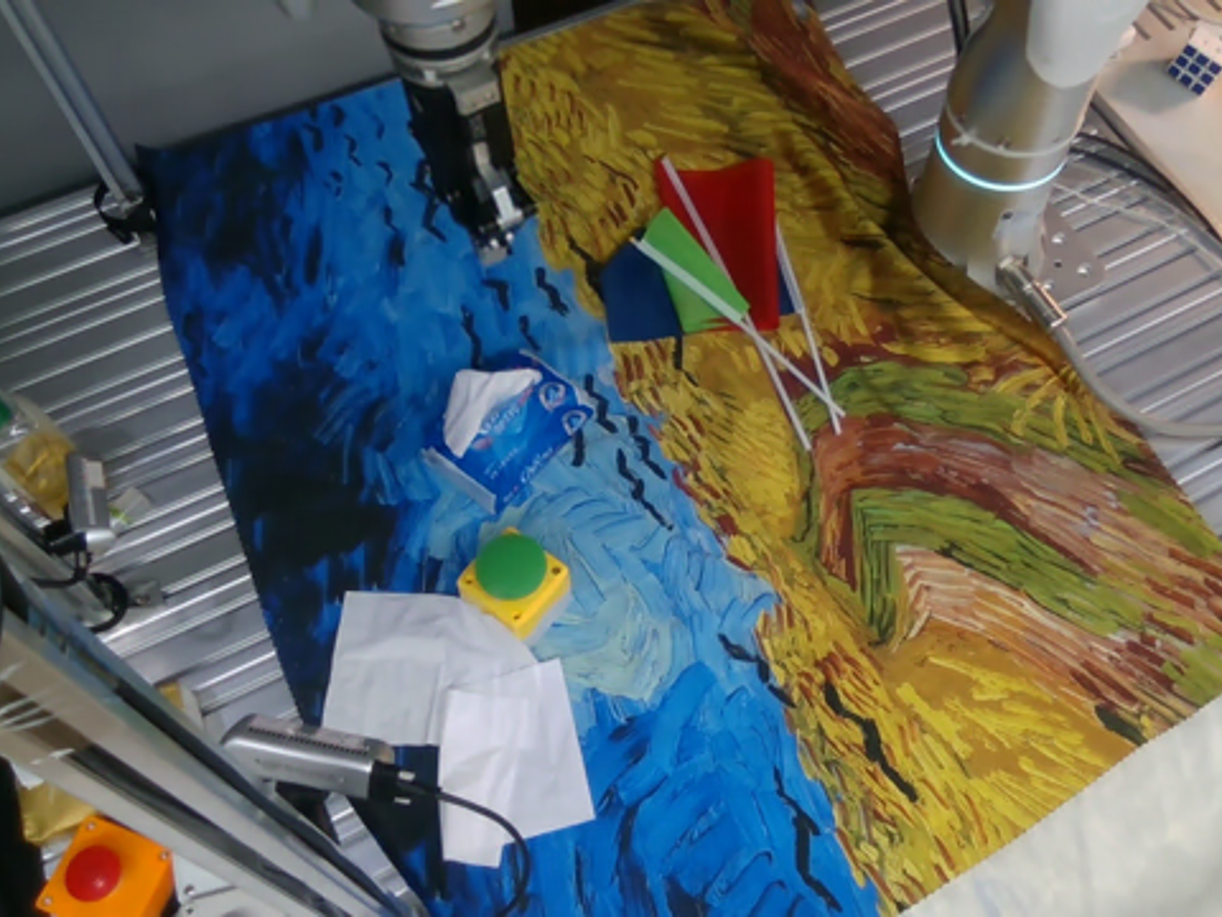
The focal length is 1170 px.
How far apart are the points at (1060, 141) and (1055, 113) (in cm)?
4.5
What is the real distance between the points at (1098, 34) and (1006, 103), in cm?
9.5
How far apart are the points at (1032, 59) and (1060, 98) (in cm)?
5.5
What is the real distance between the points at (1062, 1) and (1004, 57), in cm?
9.2
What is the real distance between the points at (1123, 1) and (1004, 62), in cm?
10.3
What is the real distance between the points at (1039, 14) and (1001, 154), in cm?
16.5
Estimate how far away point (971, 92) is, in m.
1.021
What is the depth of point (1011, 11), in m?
0.929
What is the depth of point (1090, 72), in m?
0.975
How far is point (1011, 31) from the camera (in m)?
0.944
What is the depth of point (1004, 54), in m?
0.967
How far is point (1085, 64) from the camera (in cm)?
95.9
